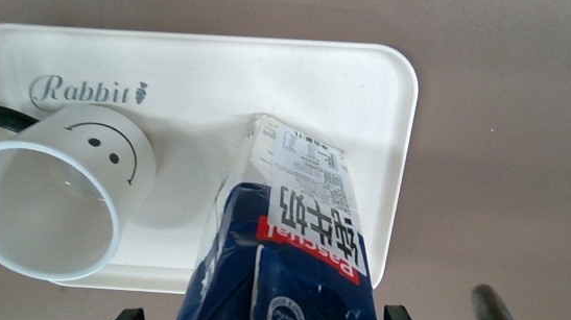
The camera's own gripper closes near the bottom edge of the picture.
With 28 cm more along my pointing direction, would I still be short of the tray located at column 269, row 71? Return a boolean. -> false
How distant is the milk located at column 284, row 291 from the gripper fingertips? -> ~28 mm
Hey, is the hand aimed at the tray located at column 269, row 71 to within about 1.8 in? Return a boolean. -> false
